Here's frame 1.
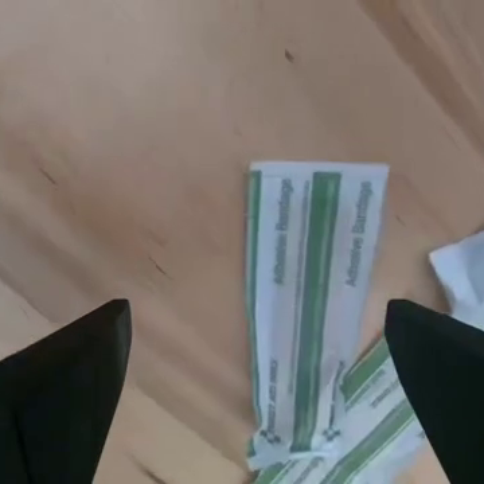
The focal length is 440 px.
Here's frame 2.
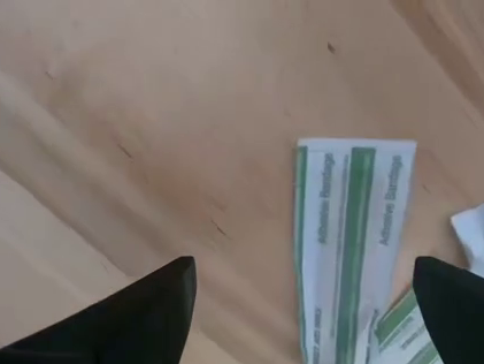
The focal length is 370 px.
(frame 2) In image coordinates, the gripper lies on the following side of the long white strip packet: left.
